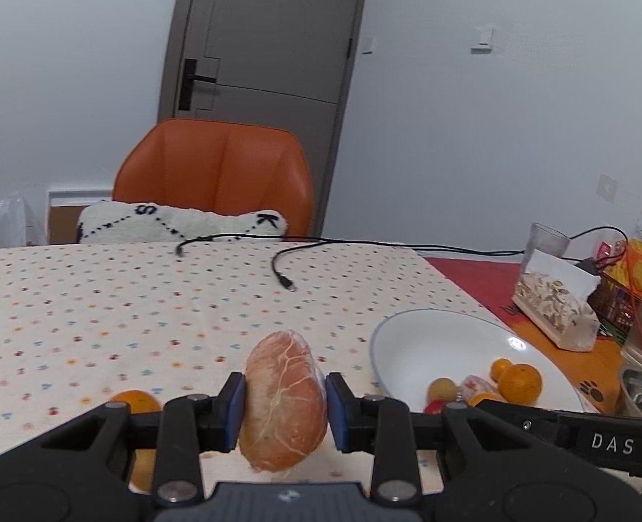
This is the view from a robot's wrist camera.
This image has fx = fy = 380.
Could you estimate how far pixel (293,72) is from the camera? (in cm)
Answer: Seen from the camera, pixel (293,72) lies at a depth of 159.1 centimeters.
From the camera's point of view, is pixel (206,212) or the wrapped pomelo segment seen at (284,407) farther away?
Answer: In terms of distance to the camera, between the wrapped pomelo segment seen at (284,407) and pixel (206,212) the larger belongs to pixel (206,212).
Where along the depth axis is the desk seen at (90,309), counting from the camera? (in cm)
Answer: The z-distance from the camera to the desk seen at (90,309) is 30.8 centimeters.
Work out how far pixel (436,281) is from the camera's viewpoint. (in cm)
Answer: The range from the camera to pixel (436,281) is 54.8 centimeters.
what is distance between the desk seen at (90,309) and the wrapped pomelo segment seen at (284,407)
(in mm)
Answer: As the crow flies, the desk seen at (90,309) to the wrapped pomelo segment seen at (284,407) is 280 millimeters.
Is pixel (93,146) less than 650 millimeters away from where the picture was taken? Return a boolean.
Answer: false
